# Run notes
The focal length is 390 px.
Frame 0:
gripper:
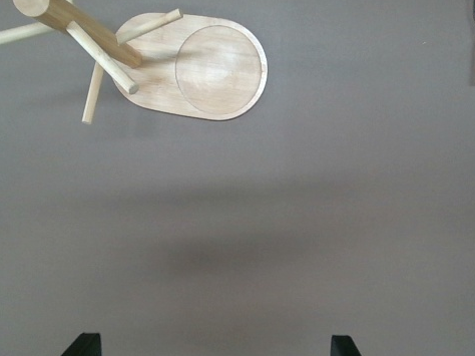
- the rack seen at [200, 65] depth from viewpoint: 54.3 cm.
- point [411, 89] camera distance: 56.3 cm.
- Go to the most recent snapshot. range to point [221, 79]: 54.7 cm.
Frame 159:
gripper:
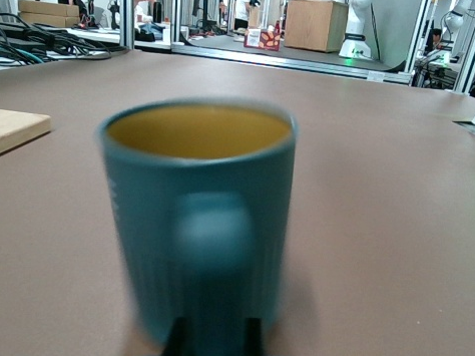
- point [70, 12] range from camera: 237.9 cm.
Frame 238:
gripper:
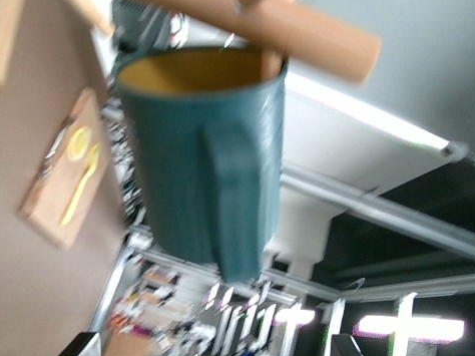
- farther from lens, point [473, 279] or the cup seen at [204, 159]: Point [473, 279].
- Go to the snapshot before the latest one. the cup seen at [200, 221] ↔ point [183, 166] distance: 1.9 cm.
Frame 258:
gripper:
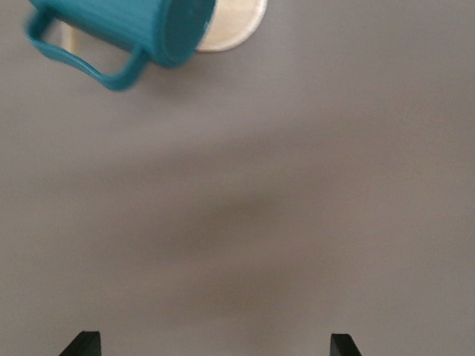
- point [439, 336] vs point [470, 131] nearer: Point [470, 131].
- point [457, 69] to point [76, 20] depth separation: 23.3 cm.
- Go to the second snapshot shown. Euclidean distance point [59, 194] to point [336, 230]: 21.5 cm.
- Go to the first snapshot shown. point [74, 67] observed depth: 54.6 cm.
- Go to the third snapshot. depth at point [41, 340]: 99.7 cm.
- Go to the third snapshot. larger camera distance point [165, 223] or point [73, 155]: Point [73, 155].
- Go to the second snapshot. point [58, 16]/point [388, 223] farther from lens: Point [58, 16].
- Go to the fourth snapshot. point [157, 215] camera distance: 53.7 cm.
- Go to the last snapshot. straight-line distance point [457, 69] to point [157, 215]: 45.6 cm.
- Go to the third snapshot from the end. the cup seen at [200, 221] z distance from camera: 12.1 cm.
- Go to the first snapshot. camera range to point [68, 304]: 60.1 cm.
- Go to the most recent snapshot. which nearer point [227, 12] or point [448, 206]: Point [227, 12].
